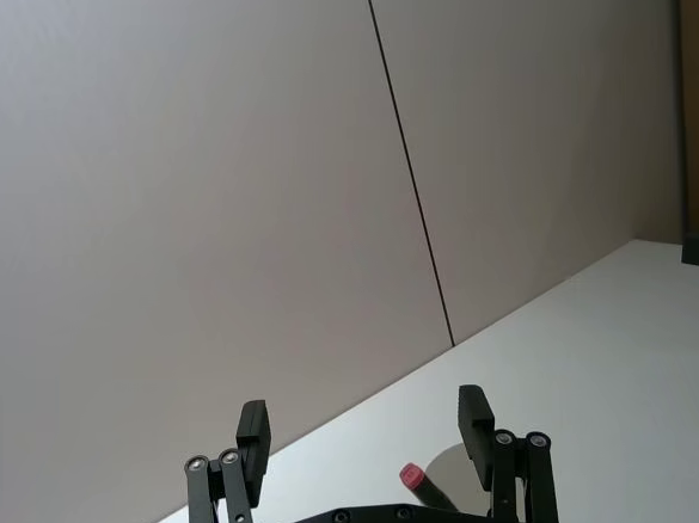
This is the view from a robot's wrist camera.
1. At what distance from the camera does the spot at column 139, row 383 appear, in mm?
roughly 486 mm
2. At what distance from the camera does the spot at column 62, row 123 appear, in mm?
roughly 421 mm
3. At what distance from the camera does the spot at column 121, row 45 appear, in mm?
roughly 434 mm
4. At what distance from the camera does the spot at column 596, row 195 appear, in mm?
roughly 785 mm
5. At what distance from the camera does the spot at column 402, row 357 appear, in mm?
roughly 647 mm
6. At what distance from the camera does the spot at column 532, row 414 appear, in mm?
roughly 520 mm
